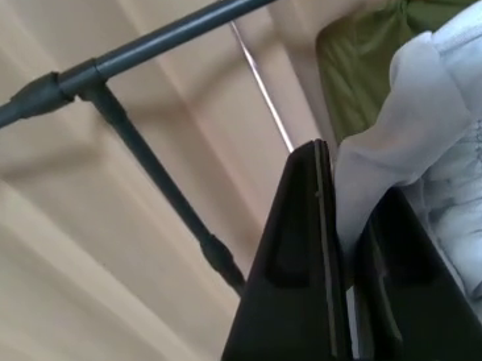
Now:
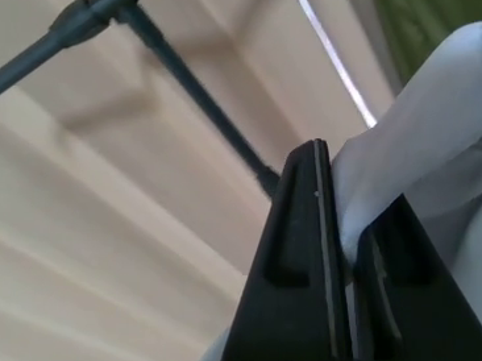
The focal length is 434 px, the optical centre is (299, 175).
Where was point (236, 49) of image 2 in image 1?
[189, 113]
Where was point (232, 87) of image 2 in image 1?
[181, 150]
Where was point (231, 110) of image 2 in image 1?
[178, 171]
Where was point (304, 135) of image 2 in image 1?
[247, 197]
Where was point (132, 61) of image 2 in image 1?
[85, 120]
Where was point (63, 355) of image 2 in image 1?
out of view
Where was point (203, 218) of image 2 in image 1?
[137, 272]
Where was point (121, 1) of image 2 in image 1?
[89, 83]
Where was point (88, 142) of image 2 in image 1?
[24, 192]
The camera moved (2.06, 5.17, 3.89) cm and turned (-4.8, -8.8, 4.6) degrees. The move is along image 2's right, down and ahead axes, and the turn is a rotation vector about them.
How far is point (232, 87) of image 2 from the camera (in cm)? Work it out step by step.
Match in image 1: (181, 150)
Lens distortion: small
Without the rotation = (181, 150) rotated by (4.8, 8.8, -4.6) degrees = (247, 121)
Parallax in y = 121 - 87 = 34 px
Pixels from centre = 121 - 175 = -54 px
Depth = (focal length · move down - pixels from centre · move ahead) / parallax = (434 · 5.17 - (-54) · 3.89) / 34 = (2243.78 - (-210.06)) / 34 = 2453.84 / 34 = 72.2 cm
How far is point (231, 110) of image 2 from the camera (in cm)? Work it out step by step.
Match in image 1: (178, 171)
Lens distortion: small
Without the rotation = (178, 171) rotated by (4.8, 8.8, -4.6) degrees = (246, 142)
Parallax in y = 142 - 110 = 32 px
Pixels from centre = 142 - 175 = -33 px
Depth = (focal length · move down - pixels from centre · move ahead) / parallax = (434 · 5.17 - (-33) · 3.89) / 32 = (2243.78 - (-128.37)) / 32 = 2372.15 / 32 = 74.1 cm
